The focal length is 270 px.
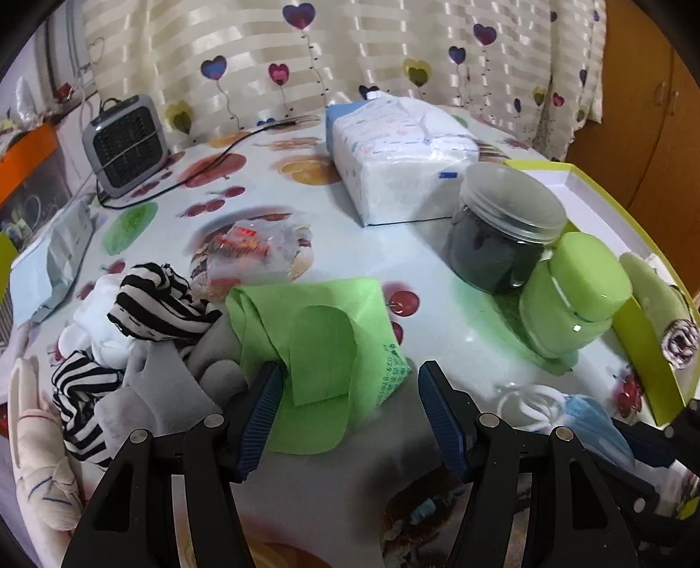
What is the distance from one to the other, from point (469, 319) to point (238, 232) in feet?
0.487

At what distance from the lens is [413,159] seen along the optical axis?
0.157 metres

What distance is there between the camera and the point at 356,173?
16.8 centimetres

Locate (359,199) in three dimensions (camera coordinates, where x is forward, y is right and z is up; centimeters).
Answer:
(18.0, 0.7, 5.8)

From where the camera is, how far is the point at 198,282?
6.62 inches

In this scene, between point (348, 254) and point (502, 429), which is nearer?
point (502, 429)

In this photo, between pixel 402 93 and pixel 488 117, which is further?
pixel 488 117

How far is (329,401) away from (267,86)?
0.512 meters

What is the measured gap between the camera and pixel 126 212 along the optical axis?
249mm

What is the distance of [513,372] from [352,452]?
0.095 meters

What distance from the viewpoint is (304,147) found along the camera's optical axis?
0.303 meters

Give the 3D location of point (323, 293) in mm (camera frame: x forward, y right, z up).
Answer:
(132, -13, -5)

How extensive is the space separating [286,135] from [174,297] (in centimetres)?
32.2

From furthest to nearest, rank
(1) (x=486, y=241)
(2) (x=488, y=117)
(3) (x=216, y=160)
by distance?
(2) (x=488, y=117), (3) (x=216, y=160), (1) (x=486, y=241)

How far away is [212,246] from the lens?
0.472 ft

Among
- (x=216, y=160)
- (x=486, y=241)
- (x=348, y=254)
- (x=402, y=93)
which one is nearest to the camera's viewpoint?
(x=486, y=241)

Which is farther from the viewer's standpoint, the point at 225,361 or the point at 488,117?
the point at 488,117

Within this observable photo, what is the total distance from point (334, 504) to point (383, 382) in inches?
2.39

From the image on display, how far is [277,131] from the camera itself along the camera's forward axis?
0.352m

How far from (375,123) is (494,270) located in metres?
0.128

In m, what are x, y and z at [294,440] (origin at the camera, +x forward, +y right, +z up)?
(0.103, -0.024, -0.067)

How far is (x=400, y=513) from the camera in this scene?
3.37 inches

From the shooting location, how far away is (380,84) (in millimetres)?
466
